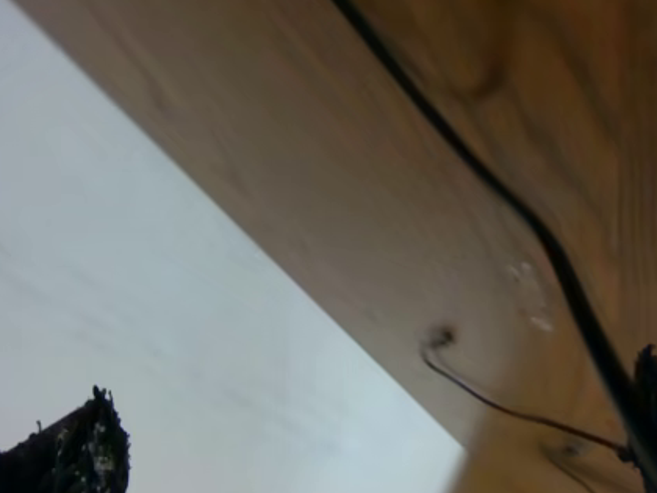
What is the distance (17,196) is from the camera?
364 mm

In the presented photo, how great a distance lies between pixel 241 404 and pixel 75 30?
0.440m

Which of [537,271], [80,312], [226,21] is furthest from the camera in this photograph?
[80,312]

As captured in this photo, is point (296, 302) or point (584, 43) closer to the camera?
point (584, 43)

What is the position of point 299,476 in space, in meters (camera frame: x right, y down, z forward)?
(-0.041, 0.339, 0.758)

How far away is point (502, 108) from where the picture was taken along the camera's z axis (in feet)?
0.531

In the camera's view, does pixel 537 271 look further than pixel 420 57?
Yes

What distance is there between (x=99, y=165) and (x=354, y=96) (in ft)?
0.883

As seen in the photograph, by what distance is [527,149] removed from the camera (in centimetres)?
17.2

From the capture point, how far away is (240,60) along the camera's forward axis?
9.13 inches

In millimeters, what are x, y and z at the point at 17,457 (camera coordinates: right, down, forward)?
(-41, 28, 70)

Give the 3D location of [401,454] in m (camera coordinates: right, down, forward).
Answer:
(0.148, 0.418, 1.021)

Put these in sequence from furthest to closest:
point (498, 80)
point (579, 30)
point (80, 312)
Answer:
point (80, 312) → point (498, 80) → point (579, 30)

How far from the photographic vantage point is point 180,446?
21.92 inches

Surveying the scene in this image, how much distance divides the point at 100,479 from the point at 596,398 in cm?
37.0

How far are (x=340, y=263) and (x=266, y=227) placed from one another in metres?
0.079

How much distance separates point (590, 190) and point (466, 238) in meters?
0.091

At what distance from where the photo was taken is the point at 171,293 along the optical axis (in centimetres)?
48.7

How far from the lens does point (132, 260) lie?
446 mm

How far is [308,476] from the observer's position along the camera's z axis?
777 millimetres

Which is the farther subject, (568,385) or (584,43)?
(568,385)

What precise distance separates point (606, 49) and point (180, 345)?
0.471 m

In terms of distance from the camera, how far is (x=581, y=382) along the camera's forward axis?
35.4 cm
